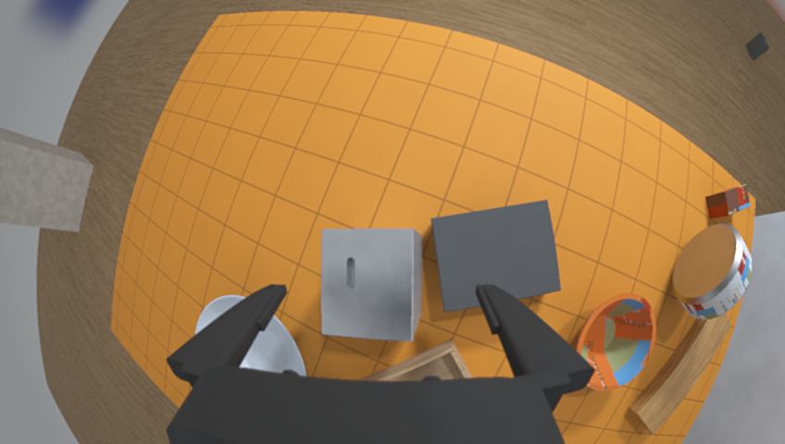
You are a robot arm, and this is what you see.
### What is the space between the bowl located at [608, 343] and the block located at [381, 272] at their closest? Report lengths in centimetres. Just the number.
12.1

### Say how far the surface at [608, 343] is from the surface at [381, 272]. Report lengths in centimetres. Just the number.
21.6

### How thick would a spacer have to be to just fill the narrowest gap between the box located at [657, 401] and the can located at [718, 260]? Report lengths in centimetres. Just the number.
4.0

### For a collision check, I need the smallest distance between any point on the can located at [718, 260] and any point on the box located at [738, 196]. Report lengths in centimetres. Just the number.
3.2

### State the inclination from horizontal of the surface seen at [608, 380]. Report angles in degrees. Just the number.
65

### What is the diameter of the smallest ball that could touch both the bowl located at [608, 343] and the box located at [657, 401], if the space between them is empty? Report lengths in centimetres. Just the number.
6.4

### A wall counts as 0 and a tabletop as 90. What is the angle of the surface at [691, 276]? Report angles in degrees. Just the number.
0

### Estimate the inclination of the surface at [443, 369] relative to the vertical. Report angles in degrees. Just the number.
90

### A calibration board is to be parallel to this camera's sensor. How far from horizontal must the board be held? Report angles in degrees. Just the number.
11

